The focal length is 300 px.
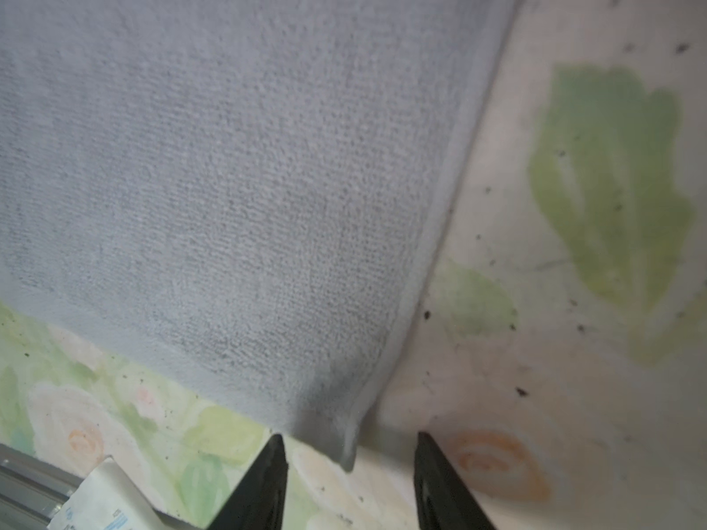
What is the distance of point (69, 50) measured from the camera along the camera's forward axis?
0.312 feet

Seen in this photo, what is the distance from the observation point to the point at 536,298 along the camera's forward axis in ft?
0.245

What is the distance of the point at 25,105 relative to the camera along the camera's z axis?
0.346 ft

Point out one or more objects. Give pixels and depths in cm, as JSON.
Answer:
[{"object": "towel", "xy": [256, 206], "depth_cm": 9.0}]

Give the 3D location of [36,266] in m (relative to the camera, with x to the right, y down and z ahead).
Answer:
(-0.136, 0.001, 0.126)

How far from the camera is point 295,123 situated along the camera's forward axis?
0.266 ft

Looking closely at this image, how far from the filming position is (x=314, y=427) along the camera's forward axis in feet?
0.342

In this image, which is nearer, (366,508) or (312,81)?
(312,81)

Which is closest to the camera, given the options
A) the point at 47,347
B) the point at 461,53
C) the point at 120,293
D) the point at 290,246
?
the point at 461,53

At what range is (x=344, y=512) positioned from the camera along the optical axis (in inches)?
4.35

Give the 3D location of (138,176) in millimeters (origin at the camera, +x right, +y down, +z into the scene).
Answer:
(-71, -27, 99)

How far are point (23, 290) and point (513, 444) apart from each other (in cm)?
20.8

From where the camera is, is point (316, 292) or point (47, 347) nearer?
point (316, 292)

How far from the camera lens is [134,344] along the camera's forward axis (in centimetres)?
12.1

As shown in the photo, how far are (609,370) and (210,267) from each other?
0.386 feet

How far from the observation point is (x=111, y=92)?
0.094 m

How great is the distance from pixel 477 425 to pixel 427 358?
0.080 feet

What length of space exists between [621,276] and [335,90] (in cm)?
7.9
